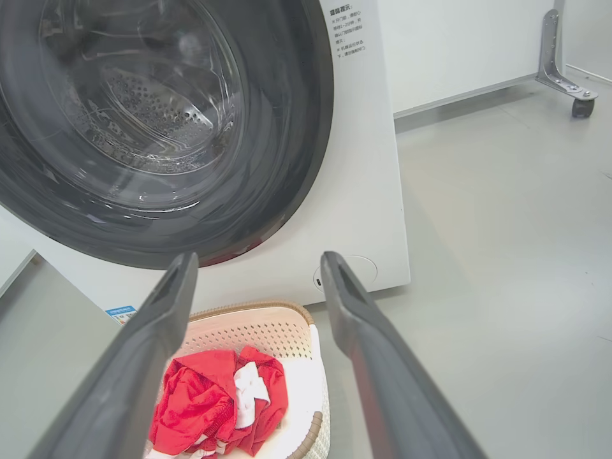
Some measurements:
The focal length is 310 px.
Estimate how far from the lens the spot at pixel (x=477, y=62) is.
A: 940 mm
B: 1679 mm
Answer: A
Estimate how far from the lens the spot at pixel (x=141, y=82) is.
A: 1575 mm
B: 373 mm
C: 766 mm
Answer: B
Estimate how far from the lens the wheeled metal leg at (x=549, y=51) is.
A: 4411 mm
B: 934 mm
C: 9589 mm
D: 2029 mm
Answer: B
